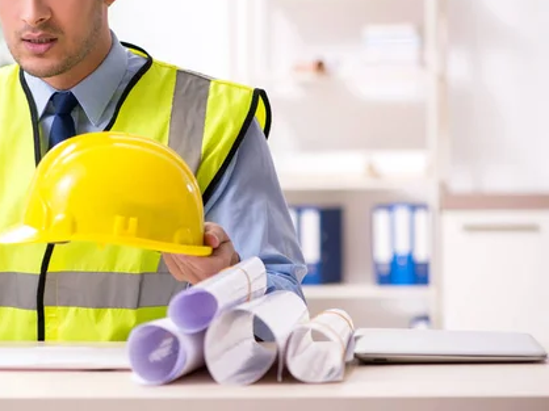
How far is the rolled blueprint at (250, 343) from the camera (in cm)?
244.4
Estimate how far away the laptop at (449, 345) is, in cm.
259.1
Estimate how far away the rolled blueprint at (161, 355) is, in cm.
242.9
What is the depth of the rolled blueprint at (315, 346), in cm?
243.3
